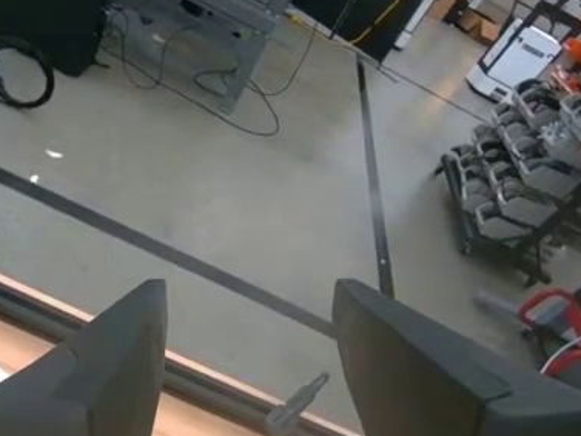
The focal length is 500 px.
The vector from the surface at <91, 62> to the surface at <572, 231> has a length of 8.5 ft.
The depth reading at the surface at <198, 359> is 4.8 ft.
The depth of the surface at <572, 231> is 9.3 ft.
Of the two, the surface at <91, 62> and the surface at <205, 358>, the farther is the surface at <91, 62>.
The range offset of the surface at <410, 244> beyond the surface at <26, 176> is 3.3 ft.
